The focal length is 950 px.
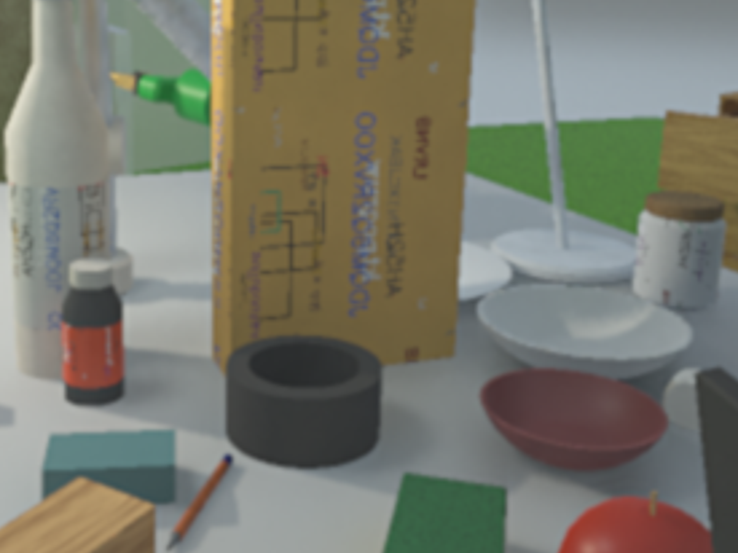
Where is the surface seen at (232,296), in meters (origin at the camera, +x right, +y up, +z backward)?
(-0.102, -0.014, -0.702)

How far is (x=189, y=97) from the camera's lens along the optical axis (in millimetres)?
1069

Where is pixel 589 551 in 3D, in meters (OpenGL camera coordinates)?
(0.095, -0.120, -0.448)

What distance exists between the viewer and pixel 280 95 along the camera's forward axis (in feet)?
2.198

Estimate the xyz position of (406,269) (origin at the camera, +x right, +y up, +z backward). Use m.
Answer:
(0.028, 0.006, -0.756)

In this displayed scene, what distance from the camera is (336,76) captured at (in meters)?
0.683

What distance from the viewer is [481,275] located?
3.195ft

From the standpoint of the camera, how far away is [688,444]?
0.681m

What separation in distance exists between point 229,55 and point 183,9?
0.712ft

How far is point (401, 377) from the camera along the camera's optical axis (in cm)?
75.7

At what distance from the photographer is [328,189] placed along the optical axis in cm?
70.8

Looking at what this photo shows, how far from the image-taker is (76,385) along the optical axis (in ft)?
2.205

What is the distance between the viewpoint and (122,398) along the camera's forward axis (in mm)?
693
